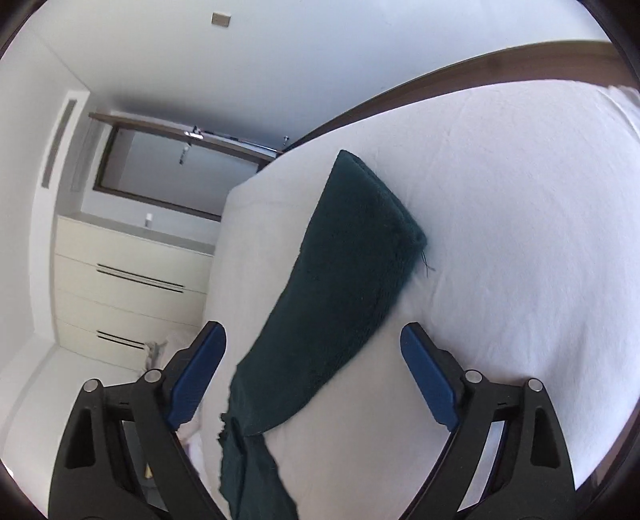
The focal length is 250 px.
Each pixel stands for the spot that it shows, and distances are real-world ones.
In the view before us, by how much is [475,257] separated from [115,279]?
2.719m

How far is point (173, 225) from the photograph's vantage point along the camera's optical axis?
233.5 cm

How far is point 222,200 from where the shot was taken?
3.168 m

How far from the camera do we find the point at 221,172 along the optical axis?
3235 millimetres

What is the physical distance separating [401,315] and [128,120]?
2.515 meters

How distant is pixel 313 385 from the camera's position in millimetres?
195

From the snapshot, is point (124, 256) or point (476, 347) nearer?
point (476, 347)

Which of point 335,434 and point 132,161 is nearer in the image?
point 335,434

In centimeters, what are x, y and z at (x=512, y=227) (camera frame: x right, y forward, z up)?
(9.6, 9.1, 1.4)

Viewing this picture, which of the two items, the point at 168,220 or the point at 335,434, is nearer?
the point at 335,434

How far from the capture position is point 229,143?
1815 mm

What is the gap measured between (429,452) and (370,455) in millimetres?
48

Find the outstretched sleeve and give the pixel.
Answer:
(340, 288)

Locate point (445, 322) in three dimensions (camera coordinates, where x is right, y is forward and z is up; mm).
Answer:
(70, 115, -35)

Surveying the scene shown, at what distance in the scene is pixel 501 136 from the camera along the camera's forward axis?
99 millimetres

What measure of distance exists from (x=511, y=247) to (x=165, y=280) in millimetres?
2520

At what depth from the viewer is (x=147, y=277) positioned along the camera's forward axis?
200.8cm

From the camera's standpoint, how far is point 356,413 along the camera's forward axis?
147mm
